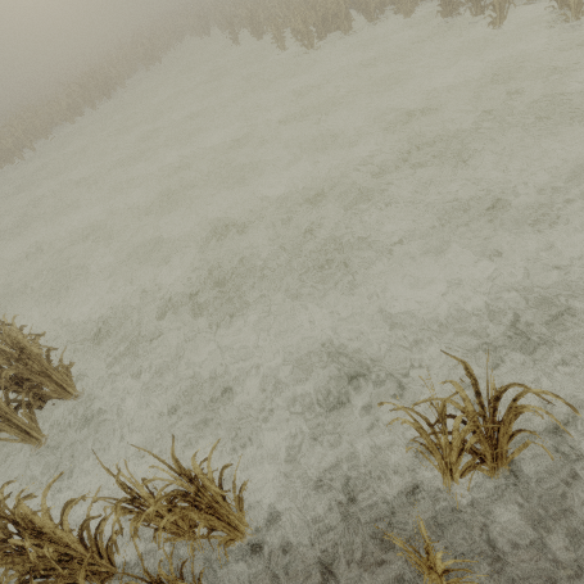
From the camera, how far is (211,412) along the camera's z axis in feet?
19.2

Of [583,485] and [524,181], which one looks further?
[524,181]

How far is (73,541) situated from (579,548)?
4.60 metres

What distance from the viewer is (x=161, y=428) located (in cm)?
600

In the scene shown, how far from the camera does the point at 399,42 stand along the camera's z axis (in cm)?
1423

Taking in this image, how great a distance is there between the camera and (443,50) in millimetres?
12301

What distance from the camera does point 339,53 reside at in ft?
52.1

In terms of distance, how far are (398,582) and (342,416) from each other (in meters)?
1.74

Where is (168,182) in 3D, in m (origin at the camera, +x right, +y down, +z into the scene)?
(-3.89, -3.46, 12.83)

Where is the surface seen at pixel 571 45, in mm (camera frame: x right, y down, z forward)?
(6680, -5893, 9641)

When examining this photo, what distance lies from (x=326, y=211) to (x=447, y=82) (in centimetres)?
556

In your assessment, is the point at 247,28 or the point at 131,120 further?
the point at 247,28

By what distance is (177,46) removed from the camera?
3190cm

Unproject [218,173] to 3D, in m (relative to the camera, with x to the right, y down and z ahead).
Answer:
(-2.14, -3.48, 11.92)

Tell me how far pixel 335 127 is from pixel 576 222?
23.1 feet

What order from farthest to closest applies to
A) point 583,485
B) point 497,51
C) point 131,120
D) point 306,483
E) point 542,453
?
1. point 131,120
2. point 497,51
3. point 306,483
4. point 542,453
5. point 583,485

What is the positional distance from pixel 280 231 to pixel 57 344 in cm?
522

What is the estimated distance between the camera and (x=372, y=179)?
8704mm

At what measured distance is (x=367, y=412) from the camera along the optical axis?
498 centimetres

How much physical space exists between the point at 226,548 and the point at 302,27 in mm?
17398

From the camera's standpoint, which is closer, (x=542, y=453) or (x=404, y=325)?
(x=542, y=453)

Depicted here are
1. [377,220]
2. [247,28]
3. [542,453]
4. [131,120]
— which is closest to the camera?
[542,453]
